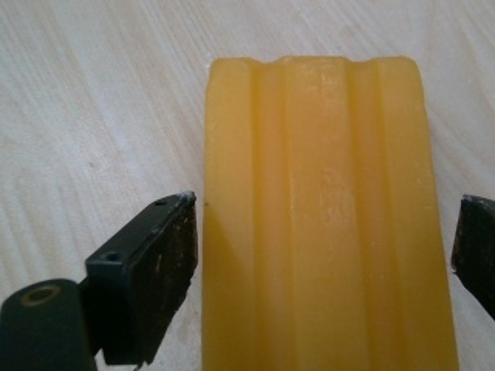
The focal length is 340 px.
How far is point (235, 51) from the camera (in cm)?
14.2
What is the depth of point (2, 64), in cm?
13.7
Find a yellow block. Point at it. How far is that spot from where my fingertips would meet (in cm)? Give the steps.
Where the fingertips would meet: at (318, 204), depth ≈ 11.2 cm
Yellow block: at (324, 224), depth ≈ 10.2 cm
Forward = object depth − fingertip depth = 10.2 − 11.2 = -1.0 cm
Right of the fingertips ≈ 0.1 cm
Down from the fingertips ≈ 0.5 cm
Total distance = √(forward² + right² + down²) = √((-1.0)² + 0.1² + 0.5²) = 1.1 cm
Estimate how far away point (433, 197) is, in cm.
9.7
